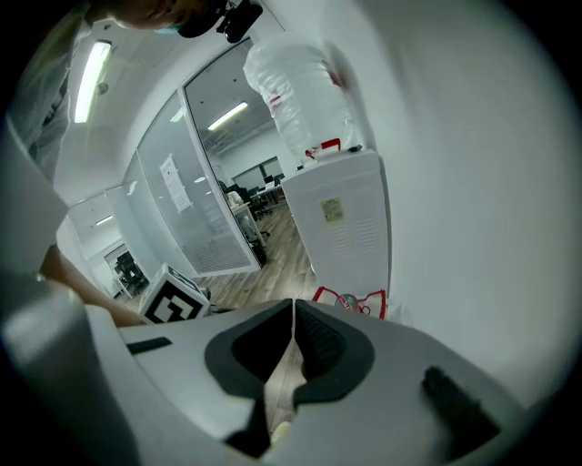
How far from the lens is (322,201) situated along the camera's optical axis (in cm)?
37.7

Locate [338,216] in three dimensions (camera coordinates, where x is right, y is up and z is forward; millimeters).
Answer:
(133, 52, 386)

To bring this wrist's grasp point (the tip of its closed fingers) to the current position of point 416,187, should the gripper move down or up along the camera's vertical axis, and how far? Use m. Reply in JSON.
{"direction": "up", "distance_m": 0.138}

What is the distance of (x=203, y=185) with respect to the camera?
1254 mm

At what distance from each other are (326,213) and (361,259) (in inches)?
8.22

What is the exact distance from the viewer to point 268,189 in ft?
13.228

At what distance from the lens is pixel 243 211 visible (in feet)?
6.443

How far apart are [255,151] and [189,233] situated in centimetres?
335.8

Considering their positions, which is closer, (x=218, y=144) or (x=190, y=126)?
(x=190, y=126)

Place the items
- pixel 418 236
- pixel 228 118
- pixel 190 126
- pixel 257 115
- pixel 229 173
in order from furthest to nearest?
pixel 229 173 > pixel 257 115 > pixel 228 118 > pixel 190 126 > pixel 418 236

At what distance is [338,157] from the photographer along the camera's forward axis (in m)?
0.326

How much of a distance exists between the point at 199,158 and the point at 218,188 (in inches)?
15.00

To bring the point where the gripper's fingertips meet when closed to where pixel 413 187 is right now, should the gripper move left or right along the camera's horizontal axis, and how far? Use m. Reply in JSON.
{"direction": "right", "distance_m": 0.231}

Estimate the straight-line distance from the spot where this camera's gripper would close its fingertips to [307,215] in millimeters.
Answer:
322

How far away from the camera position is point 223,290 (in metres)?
1.457

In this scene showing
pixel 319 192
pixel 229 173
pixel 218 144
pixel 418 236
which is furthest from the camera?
pixel 229 173

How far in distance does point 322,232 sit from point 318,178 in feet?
0.532

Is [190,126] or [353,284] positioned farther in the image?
[190,126]

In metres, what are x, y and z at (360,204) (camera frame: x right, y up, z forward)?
(0.189, 0.083, 0.356)

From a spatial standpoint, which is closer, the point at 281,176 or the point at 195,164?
the point at 195,164

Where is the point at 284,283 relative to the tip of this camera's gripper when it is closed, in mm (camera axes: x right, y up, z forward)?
(-76, -414, 1139)

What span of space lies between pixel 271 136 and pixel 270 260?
3698 mm

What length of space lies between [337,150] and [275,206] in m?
4.344

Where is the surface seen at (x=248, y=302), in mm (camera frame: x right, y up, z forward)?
(-410, -636, 1161)

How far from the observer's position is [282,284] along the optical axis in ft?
4.090

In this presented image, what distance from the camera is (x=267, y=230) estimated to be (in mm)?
2851

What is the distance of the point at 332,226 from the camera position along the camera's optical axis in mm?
405
